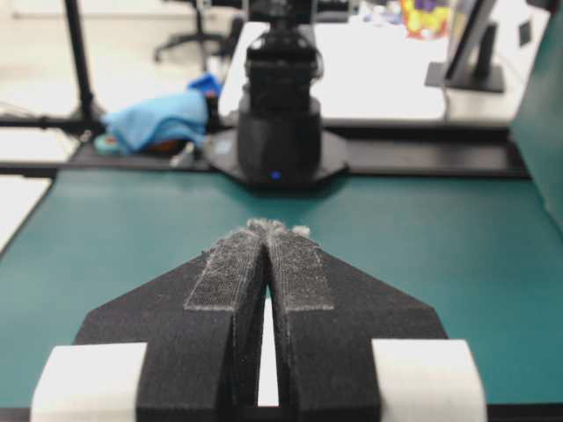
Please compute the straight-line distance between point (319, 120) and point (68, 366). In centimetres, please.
69.9cm.
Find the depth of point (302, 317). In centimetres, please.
8.5cm.
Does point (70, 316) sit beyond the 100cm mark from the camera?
Nope.
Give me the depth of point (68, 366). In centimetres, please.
7.8cm.
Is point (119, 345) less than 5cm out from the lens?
Nope.
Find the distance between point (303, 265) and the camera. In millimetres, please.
113mm.
